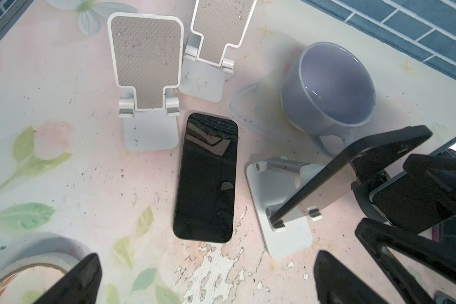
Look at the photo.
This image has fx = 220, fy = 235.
Query: How far away from the fingertips is the lilac cup located at (330, 85)? [cm] Answer in a sentence.
Result: Measured from the fingertips, the lilac cup located at (330, 85) is 33.7 centimetres away.
